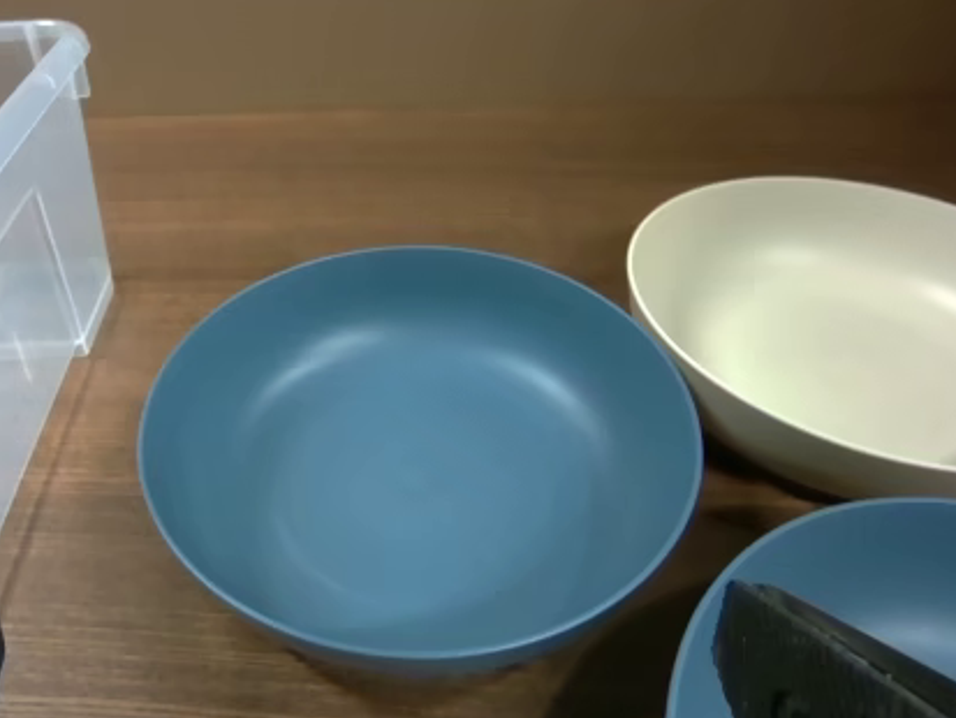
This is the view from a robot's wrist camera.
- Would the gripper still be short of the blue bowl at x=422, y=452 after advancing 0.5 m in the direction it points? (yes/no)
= No
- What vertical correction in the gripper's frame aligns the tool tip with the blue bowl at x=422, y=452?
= Down by 0.102 m
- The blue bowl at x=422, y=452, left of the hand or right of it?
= right
